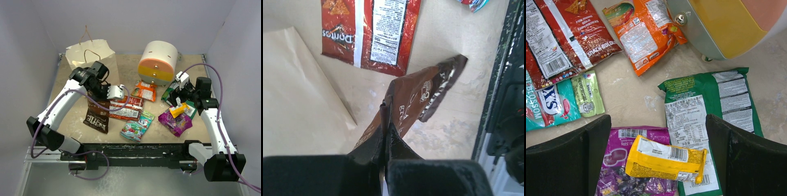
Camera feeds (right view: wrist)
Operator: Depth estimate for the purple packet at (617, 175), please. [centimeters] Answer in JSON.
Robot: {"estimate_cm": 25.2}
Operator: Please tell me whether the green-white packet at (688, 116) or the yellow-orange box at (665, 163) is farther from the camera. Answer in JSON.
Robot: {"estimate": "green-white packet"}
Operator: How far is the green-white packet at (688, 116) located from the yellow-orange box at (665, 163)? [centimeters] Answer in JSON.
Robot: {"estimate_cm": 10.1}
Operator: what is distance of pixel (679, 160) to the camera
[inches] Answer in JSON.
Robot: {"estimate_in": 9.9}
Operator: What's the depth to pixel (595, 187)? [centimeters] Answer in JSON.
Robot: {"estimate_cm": 11.4}
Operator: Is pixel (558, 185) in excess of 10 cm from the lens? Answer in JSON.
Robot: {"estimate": false}
